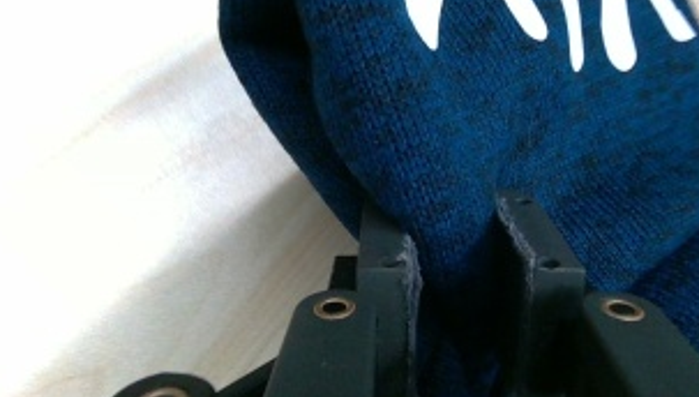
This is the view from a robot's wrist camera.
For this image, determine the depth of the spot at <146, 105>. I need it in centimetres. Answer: In camera coordinates, the spot at <146, 105> has a depth of 15.9cm.
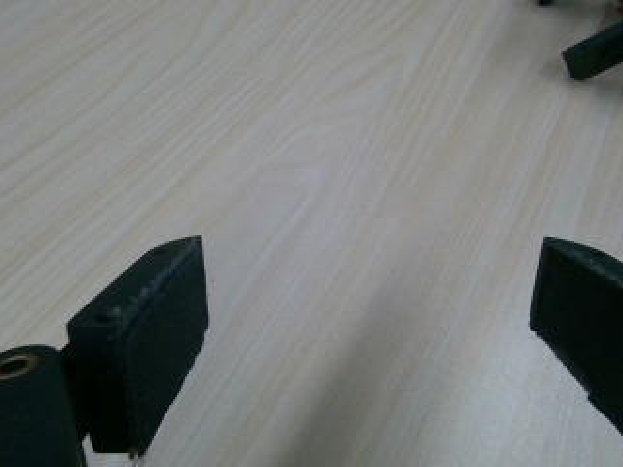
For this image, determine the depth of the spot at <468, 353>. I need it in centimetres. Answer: In camera coordinates, the spot at <468, 353> has a depth of 17.2cm.
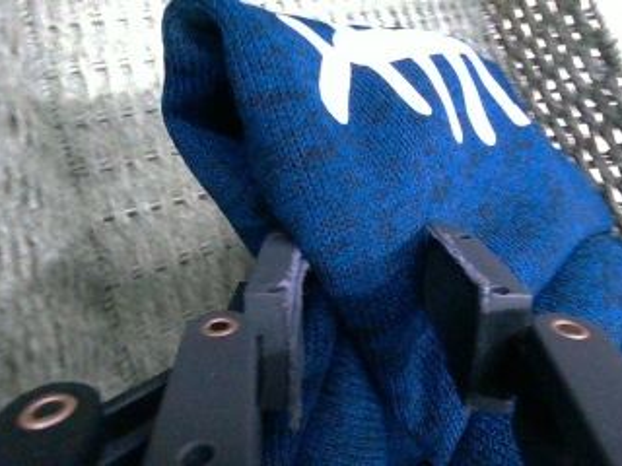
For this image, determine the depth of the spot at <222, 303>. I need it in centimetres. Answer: In camera coordinates, the spot at <222, 303> has a depth of 19.6cm.
